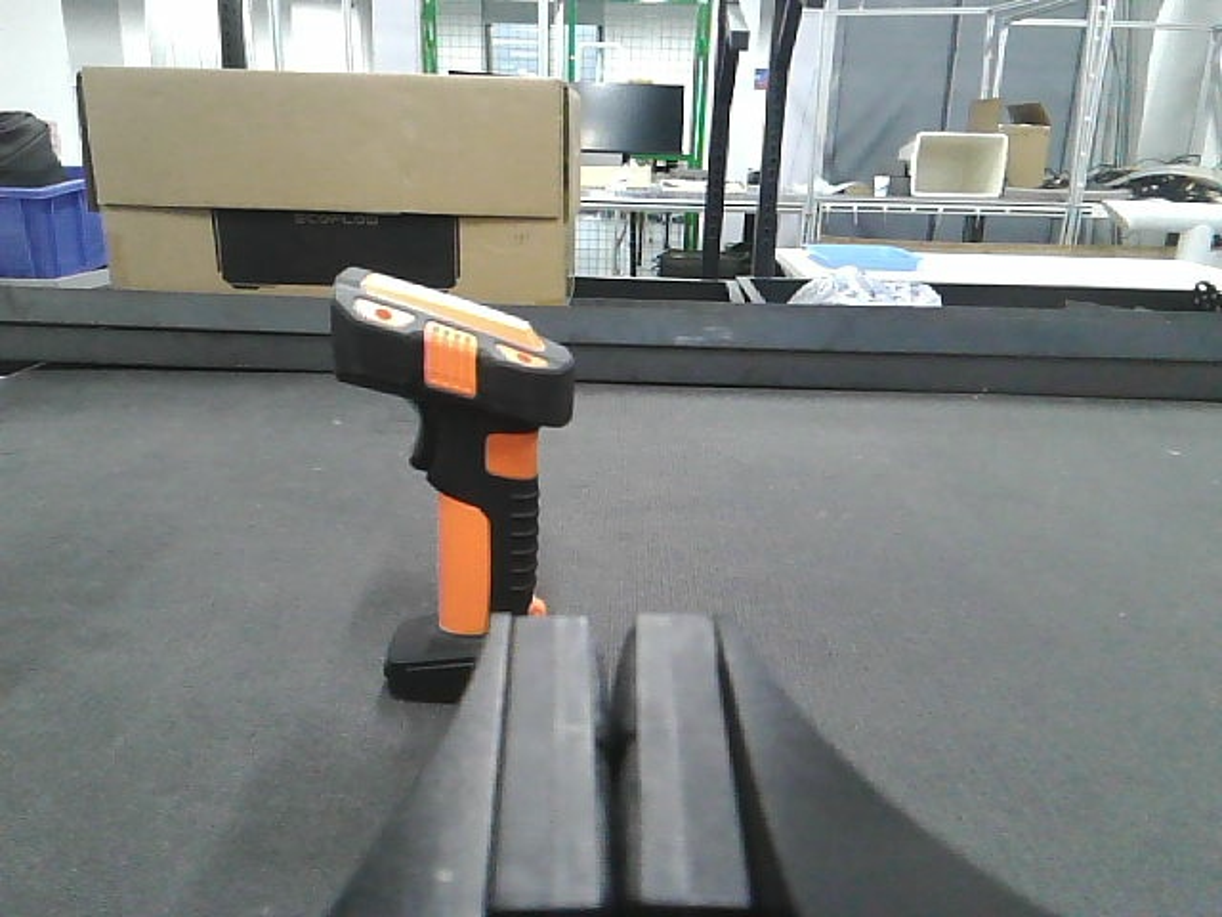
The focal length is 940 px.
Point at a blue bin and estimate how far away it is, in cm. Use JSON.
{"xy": [52, 237], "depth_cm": 179.8}
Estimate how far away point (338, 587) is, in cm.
53.2
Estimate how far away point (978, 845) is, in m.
0.343
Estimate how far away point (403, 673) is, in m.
0.420
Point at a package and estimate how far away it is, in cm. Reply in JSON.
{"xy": [243, 180], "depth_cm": 98.8}
